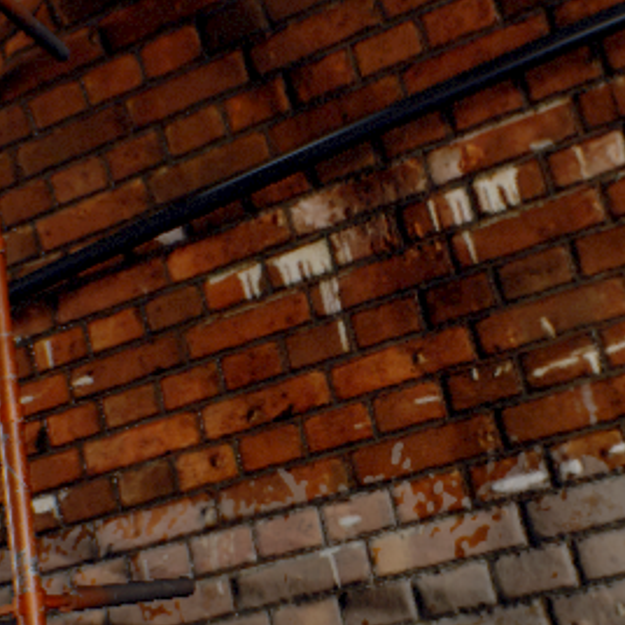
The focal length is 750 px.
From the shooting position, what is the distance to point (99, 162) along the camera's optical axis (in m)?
1.87

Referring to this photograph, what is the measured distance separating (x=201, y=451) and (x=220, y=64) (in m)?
0.86

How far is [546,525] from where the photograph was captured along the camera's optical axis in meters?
1.33

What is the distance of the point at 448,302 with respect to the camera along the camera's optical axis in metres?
1.51

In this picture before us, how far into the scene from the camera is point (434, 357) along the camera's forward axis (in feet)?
4.91

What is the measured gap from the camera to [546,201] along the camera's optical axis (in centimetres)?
148

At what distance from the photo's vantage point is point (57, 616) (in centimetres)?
168

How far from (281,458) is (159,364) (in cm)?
37

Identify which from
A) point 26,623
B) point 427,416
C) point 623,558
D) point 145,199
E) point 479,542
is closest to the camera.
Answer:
point 26,623

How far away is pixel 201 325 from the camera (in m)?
1.71

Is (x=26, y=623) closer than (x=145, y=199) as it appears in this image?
Yes

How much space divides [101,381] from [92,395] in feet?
0.13

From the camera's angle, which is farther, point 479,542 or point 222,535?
point 222,535

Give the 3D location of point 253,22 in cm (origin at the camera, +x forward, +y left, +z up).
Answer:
(176, 12, 62)

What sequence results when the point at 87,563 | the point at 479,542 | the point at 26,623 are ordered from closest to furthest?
the point at 26,623 → the point at 479,542 → the point at 87,563

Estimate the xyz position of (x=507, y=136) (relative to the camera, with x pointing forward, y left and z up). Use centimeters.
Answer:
(153, -40, 35)

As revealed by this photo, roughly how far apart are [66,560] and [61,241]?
755 millimetres

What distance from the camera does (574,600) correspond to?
1.28 metres

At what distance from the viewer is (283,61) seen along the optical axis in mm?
1728

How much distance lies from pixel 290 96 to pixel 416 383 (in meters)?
0.69

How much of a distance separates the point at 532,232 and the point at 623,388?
357 mm

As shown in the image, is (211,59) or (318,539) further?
(211,59)

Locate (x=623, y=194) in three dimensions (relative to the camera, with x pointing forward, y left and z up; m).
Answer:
(1.43, -0.60, 0.22)
